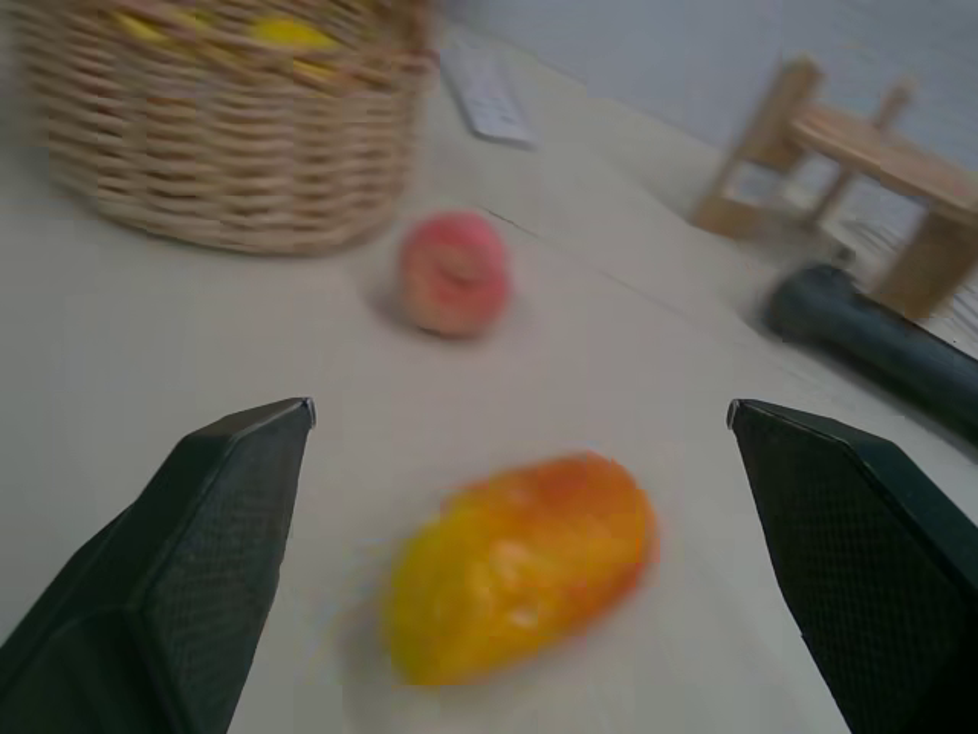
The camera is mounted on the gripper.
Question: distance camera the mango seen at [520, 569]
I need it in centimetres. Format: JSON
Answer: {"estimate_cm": 17.9}

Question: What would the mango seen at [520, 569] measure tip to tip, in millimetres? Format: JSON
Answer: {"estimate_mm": 96}

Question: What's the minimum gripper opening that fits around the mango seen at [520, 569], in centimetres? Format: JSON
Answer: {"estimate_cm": 5.5}

